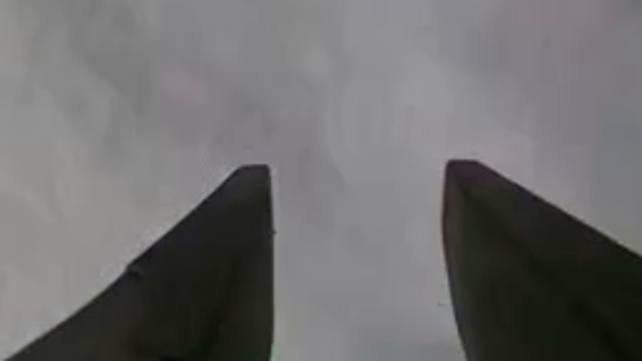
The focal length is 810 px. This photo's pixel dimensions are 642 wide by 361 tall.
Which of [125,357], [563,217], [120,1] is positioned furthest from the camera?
[120,1]

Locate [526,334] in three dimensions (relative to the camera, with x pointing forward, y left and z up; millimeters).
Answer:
(82, -20, -15)

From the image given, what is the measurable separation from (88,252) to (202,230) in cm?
10.3

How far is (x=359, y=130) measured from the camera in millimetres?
169

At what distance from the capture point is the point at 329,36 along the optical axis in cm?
16.5

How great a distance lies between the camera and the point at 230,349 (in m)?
0.077

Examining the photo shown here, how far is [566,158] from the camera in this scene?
167 millimetres

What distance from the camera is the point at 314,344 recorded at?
18.3cm

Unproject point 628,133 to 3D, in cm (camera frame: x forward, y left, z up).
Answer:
(16.4, -6.1, 1.0)

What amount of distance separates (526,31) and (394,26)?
0.026 meters

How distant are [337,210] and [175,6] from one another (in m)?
0.054

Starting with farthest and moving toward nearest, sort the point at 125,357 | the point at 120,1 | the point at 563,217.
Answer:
the point at 120,1 > the point at 563,217 > the point at 125,357

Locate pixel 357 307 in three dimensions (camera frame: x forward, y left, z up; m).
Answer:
(0.179, -0.007, -0.027)

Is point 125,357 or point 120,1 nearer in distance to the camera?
point 125,357

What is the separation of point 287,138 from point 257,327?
0.079 meters

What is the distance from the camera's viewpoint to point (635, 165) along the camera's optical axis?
0.545 ft

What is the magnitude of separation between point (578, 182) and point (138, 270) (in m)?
0.116

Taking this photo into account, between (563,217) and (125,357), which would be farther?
(563,217)

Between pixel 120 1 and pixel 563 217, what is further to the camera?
pixel 120 1

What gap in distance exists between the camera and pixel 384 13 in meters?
0.163

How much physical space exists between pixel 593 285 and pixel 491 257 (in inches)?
0.61

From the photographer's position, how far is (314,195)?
17.3 cm

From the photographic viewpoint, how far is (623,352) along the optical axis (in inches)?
2.56
